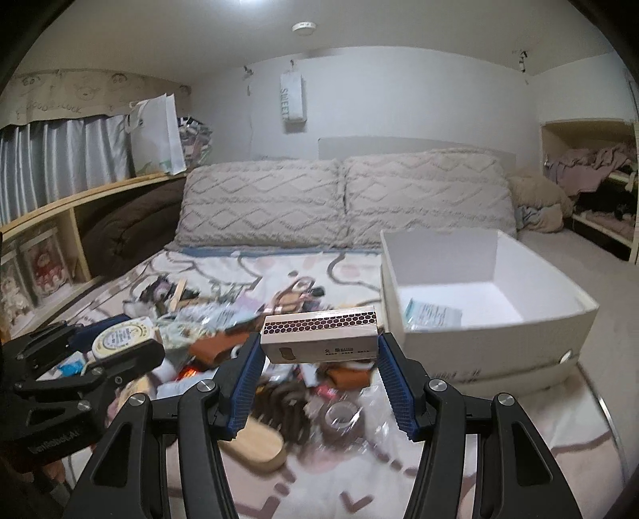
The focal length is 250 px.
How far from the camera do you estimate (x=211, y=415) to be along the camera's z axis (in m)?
0.065

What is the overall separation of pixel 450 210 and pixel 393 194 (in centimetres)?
20.6

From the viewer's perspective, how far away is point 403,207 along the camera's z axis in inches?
30.47

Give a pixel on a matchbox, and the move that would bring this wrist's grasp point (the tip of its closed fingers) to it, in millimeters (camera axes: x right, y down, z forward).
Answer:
[320,333], offset (-2, -11, -22)

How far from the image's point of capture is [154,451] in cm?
4.9

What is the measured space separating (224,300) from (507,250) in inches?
21.86

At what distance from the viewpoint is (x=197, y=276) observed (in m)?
0.584

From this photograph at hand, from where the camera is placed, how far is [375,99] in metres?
1.025

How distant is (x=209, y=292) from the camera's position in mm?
483

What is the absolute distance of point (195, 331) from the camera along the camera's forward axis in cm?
32.9

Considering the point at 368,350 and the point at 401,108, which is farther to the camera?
the point at 401,108

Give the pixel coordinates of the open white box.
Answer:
[479,323]

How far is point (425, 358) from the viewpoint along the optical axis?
192 millimetres

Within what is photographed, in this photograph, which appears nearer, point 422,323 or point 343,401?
point 343,401

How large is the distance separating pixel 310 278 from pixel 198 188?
661 millimetres

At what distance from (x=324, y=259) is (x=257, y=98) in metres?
1.166

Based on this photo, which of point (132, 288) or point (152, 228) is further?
point (152, 228)

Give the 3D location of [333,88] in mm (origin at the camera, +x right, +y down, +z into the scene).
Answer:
(60, -991, 1031)

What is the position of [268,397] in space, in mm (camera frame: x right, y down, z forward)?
(-50, 116, 210)

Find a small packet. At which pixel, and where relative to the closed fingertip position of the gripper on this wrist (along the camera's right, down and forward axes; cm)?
[433, 313], offset (18.1, 2.6, 23.9)
